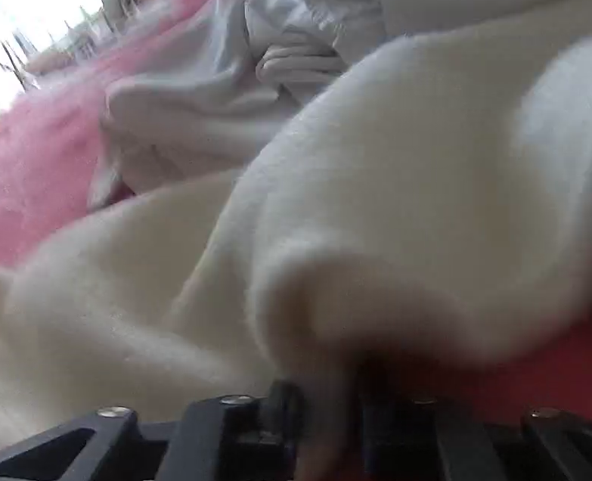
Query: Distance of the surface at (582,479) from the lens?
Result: 6.0 centimeters
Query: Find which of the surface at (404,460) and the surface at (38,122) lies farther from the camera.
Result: the surface at (38,122)
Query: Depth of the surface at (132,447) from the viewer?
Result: 8.3 centimeters
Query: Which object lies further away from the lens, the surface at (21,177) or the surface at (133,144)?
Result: the surface at (21,177)
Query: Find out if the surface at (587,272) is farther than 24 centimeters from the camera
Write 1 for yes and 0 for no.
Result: 0
